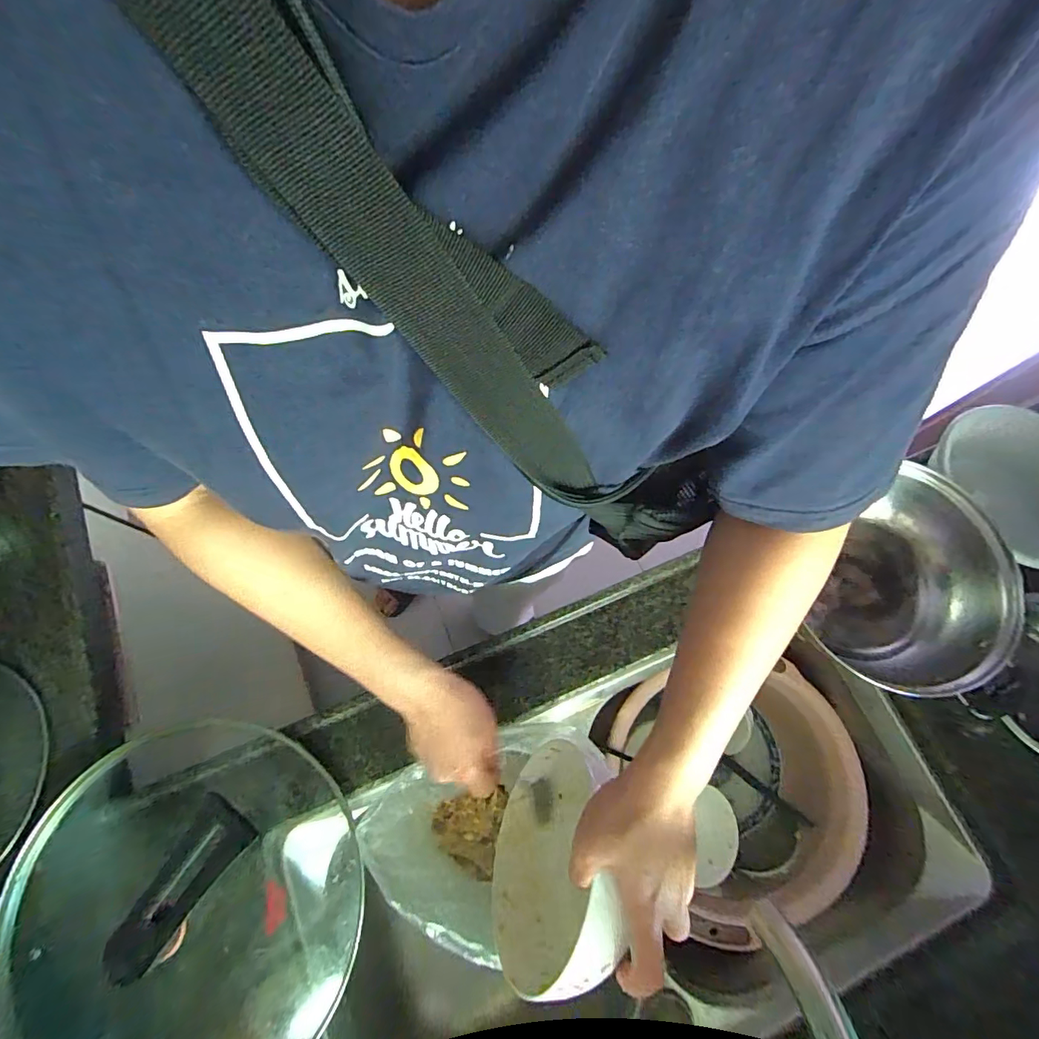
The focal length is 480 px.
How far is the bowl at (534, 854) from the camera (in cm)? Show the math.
Edges: (542, 745), (568, 1001)
Actual size ≈ 21.8 cm
Apparent size = √((568 - 542)² + (1001 - 745)²) = 257 px
Distance from the camera = focal length · actual size / apparent size = 480 · 21.8 / 257 = 40.7 cm
